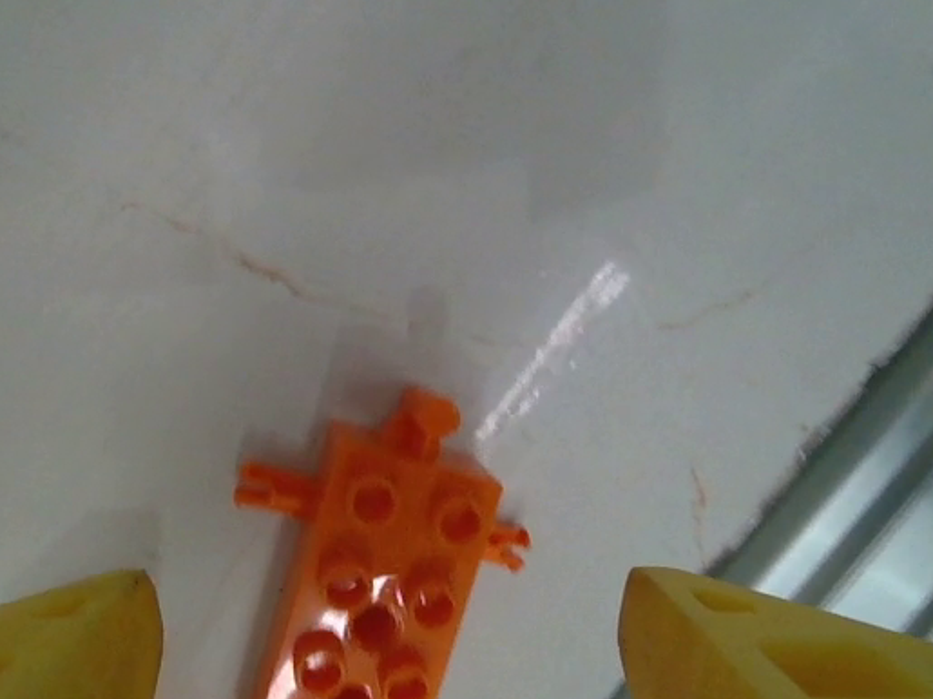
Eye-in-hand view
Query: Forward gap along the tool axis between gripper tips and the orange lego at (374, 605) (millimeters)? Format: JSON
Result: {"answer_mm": 25}
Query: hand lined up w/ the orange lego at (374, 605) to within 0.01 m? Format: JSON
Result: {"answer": false}
